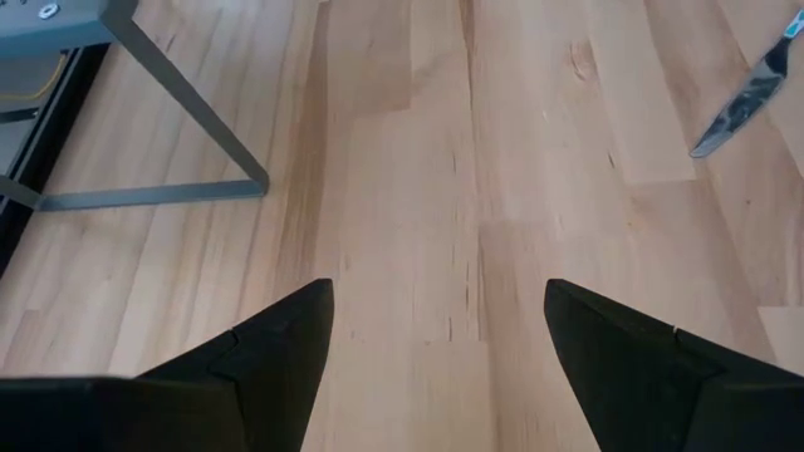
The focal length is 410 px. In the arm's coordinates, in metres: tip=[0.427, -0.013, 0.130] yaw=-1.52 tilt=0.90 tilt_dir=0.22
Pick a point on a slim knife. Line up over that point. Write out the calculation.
Slim knife: at (769, 74)
Spot straight below the gripper: (477, 385)
Gap right in the picture: about 0.206 m
Gap up in the picture: about 0.182 m
Picture right, in the arm's axes = (cos(yaw), sin(yaw)) = (cos(-1.52), sin(-1.52)) = (0.051, -0.999)
Picture up, in the arm's axes = (-sin(yaw), cos(yaw)) = (0.999, 0.051)
Move = gap right * picture right + gap up * picture up = 0.206 * (0.051, -0.999) + 0.182 * (0.999, 0.051) = (0.192, -0.197) m
Target = tip + move = (0.427, -0.013) + (0.192, -0.197) = (0.619, -0.210) m
Length of the move = sqrt(0.192^2 + (-0.197)^2) = 0.275 m
Lined up already (within 0.02 m)? 0.275 >= 0.02, so no
